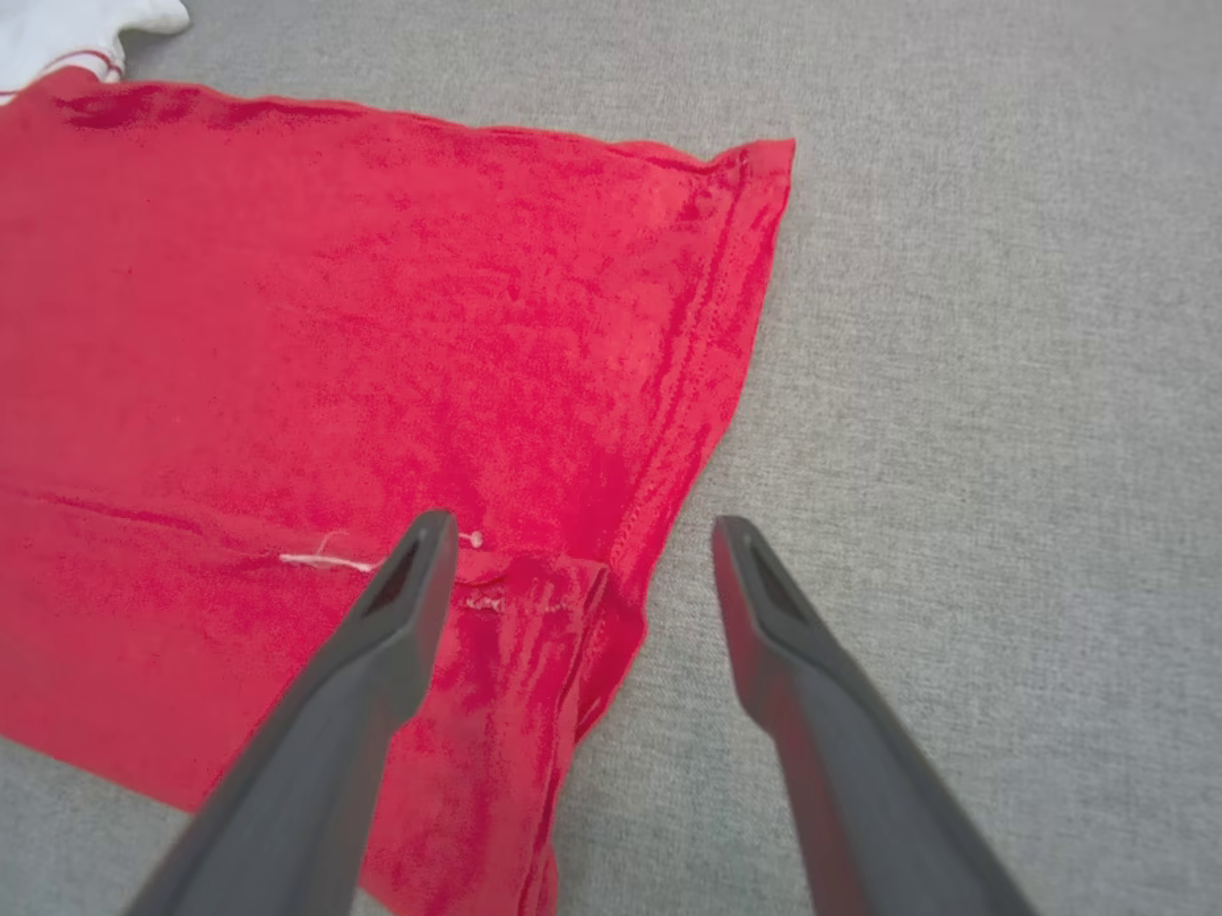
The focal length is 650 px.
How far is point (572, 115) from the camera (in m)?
0.235
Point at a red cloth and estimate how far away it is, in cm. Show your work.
Location: (228, 327)
Endpoints: (77, 765), (305, 102)
Size in the image = √((305 - 77)² + (765 - 102)²) = 701 px
Real size ≈ 23.9 cm
Distance = focal length × real size / size in the image = 650 × 23.9 / 701 = 22.2 cm
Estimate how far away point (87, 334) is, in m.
0.223
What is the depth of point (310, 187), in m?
0.232
